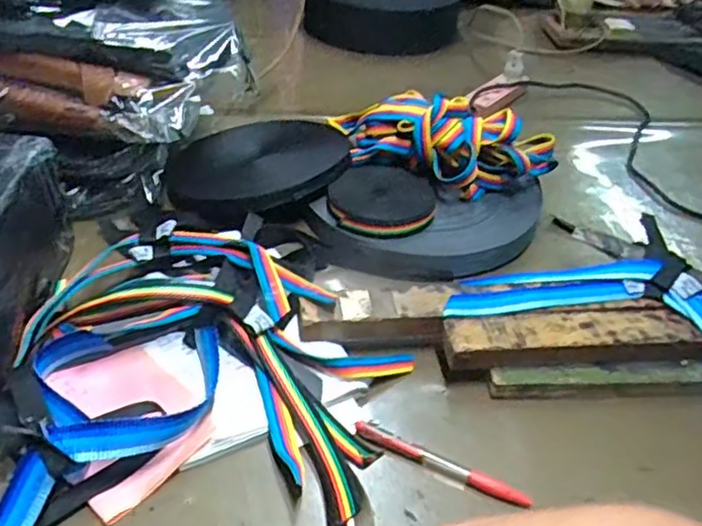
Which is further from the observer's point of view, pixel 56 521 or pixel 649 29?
pixel 649 29

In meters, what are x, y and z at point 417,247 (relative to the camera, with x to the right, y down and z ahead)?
(0.065, -0.015, 0.616)

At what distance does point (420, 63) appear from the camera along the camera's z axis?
117.5 cm

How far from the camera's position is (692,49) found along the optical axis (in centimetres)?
119.3

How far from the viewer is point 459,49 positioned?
3.743ft

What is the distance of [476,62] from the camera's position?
1.101 metres

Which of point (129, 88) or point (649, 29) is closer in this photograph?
point (129, 88)

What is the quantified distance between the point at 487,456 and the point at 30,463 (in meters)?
0.310

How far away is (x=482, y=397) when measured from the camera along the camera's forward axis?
50.5 centimetres

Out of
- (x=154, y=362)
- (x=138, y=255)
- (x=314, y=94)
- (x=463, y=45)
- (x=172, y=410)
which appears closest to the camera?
(x=172, y=410)

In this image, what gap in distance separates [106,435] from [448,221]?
385 millimetres

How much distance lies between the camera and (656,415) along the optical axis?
19.40 inches

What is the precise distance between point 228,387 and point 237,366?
0.069ft

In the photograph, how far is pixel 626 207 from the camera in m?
0.931

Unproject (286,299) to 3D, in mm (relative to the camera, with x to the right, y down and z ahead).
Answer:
(-54, 31, 523)

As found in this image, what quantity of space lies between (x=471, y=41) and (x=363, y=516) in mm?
936

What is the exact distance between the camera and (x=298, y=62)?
4.048 ft

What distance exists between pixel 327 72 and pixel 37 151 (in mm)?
796

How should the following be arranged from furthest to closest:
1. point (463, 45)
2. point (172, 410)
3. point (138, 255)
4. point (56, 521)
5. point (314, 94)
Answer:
point (314, 94)
point (463, 45)
point (138, 255)
point (172, 410)
point (56, 521)

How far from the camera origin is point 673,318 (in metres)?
0.532

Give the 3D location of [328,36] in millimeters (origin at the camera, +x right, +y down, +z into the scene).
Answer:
(-43, -435, 1207)

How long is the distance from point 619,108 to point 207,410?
80.6 centimetres

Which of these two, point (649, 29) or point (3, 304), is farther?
point (649, 29)
